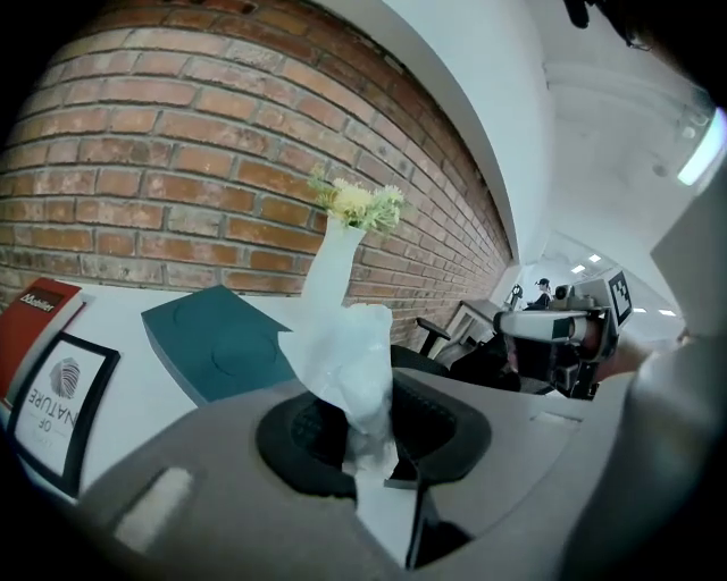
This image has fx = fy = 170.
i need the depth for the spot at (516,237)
1.087 m
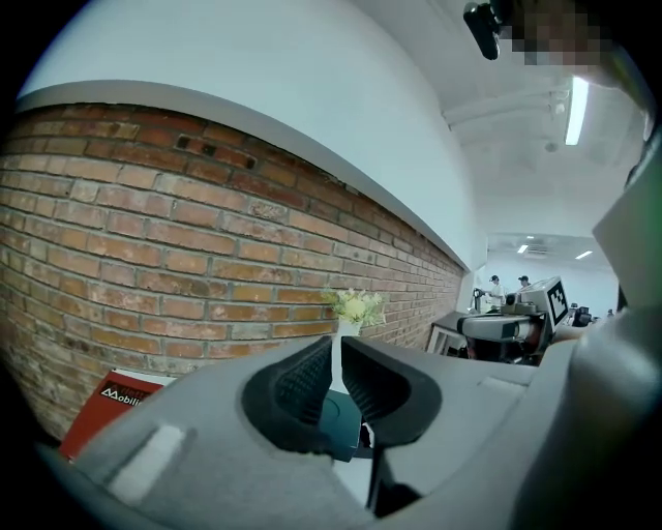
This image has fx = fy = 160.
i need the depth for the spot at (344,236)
0.585 m
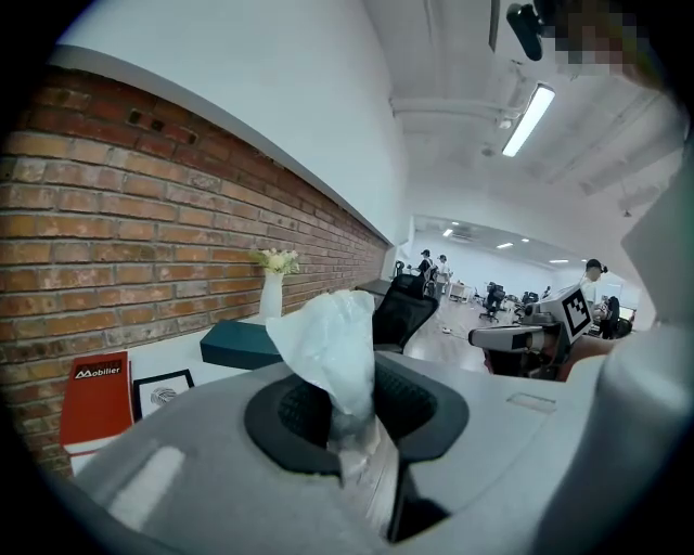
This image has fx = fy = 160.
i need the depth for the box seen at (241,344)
0.391 m
